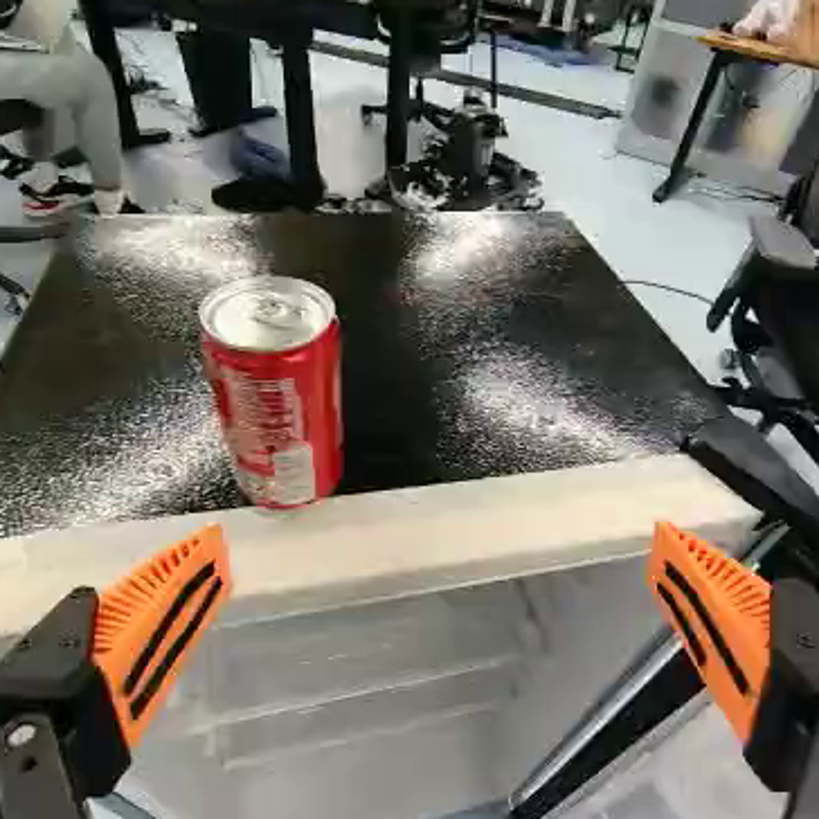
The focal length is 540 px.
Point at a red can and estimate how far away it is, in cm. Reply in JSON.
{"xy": [271, 327], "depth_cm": 21.3}
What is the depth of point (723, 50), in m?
2.406
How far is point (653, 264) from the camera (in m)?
2.275
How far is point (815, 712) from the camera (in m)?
0.111
